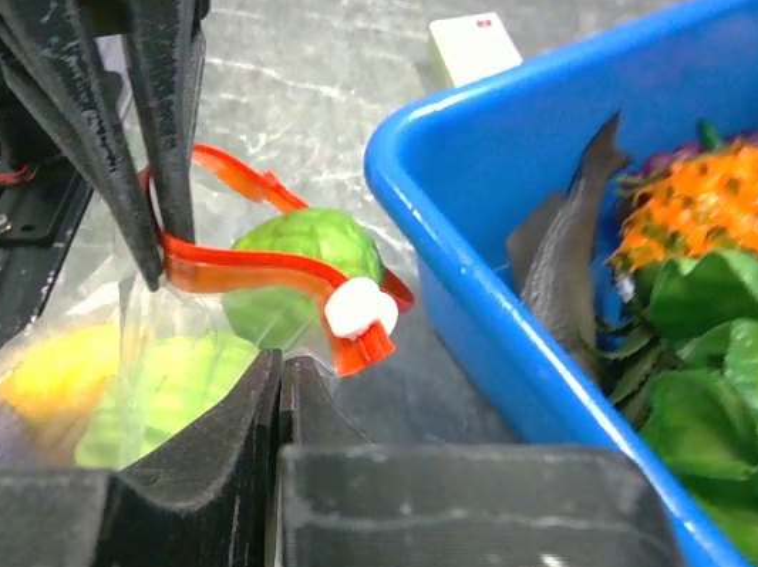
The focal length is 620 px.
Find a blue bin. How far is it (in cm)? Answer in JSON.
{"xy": [471, 154], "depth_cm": 32.0}
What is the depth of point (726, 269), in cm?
21.6
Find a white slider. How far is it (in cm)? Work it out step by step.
Location: (361, 306)
Opposite edges: (324, 313), (394, 301)
Apparent size = sqrt((394 - 324)^2 + (313 - 301)^2) = 71 px
True size: about 1.6 cm
Depth = focal length * true size / apparent size = 620 * 1.6 / 71 = 14.0 cm
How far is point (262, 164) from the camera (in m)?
0.47
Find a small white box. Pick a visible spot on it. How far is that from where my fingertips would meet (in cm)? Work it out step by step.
Where the fingertips would meet: pixel (284, 367), depth: about 14.9 cm
Small white box: pixel (475, 51), depth: about 48.0 cm
Forward = object depth - fingertip depth = 48.0 - 14.9 = 33.1 cm
Right of the fingertips: about 13.6 cm
Down from the fingertips: about -20.5 cm
Straight-line distance = sqrt(forward^2 + right^2 + down^2) = sqrt(33.1^2 + 13.6^2 + (-20.5)^2) = 41.2 cm
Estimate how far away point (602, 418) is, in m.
0.20
